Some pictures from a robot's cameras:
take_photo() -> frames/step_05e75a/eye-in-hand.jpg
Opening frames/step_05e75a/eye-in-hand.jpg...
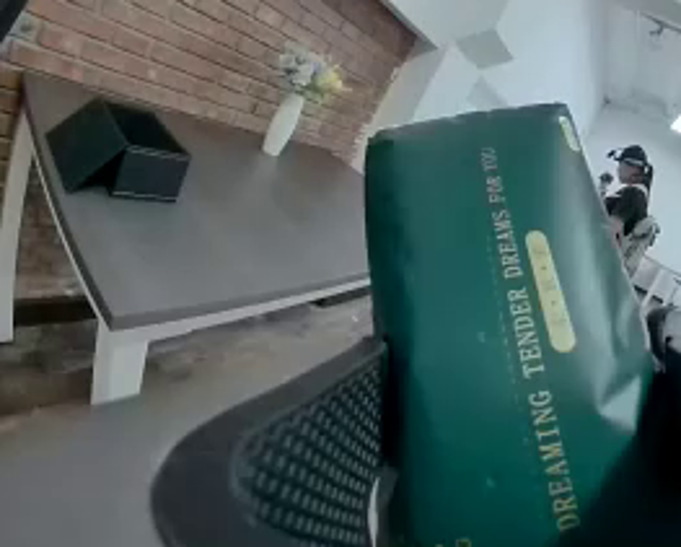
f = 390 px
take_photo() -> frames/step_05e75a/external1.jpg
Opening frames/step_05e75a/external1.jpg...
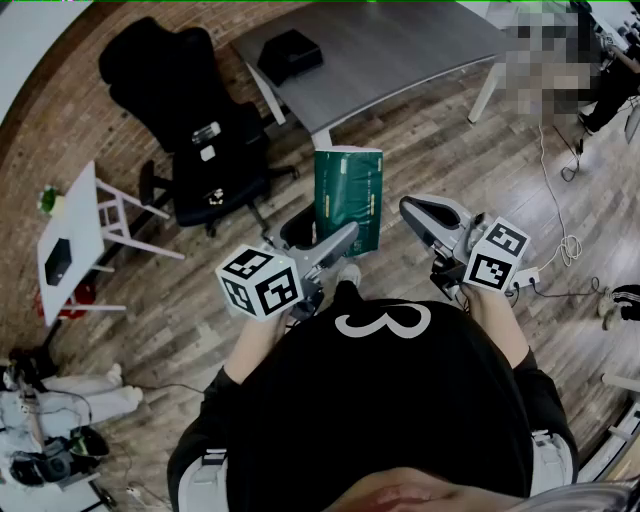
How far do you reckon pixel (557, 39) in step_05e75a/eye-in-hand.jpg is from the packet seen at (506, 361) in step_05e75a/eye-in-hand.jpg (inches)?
133 inches

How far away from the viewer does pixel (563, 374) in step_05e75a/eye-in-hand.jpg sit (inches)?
4 inches

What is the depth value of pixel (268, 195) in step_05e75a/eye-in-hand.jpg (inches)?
39 inches

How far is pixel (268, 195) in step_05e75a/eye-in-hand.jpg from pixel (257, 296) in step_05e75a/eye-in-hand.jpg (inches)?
17 inches

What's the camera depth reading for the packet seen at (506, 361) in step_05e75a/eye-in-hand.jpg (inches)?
4 inches

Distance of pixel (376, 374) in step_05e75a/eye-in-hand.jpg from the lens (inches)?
4 inches

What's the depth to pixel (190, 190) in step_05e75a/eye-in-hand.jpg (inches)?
33 inches

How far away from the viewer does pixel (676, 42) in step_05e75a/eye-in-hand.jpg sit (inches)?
93 inches

